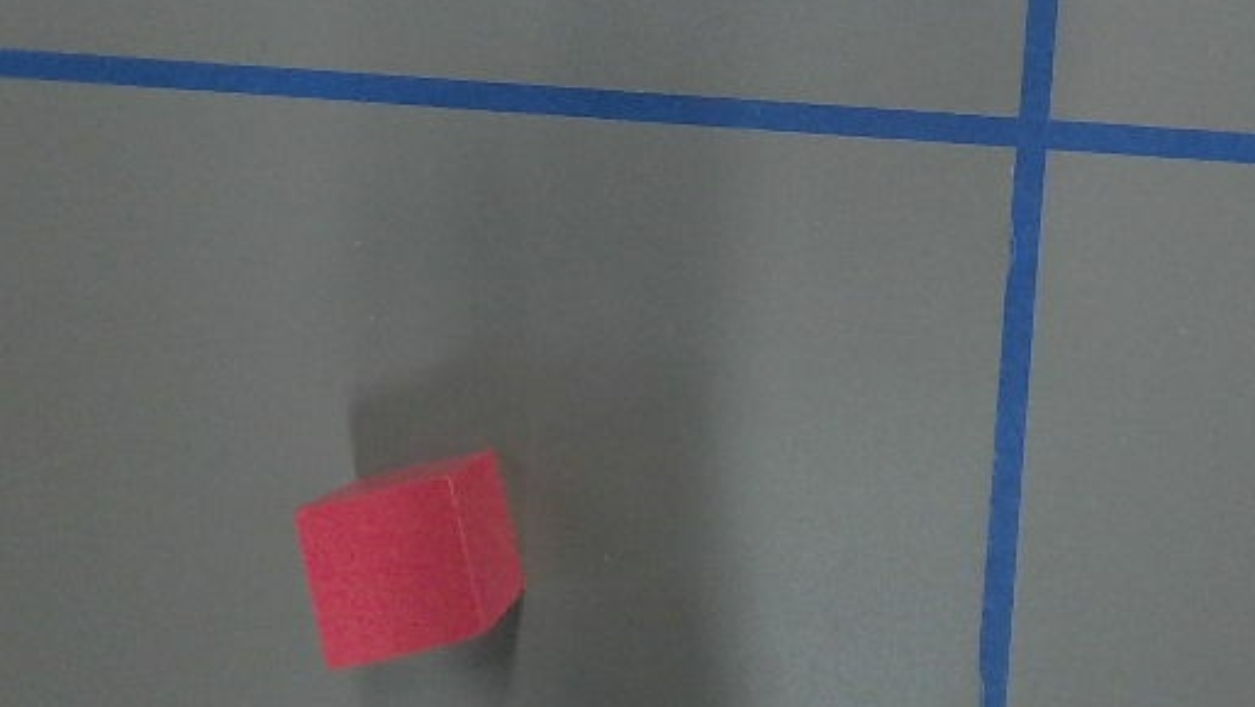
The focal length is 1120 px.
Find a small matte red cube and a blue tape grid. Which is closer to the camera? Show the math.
Small matte red cube: pixel (410, 549), depth: about 33.8 cm
Blue tape grid: pixel (1032, 135), depth: about 38.3 cm
Depths: 33.8 < 38.3
Answer: small matte red cube
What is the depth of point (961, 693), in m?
0.381
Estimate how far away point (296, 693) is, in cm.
39.4
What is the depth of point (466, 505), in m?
0.348
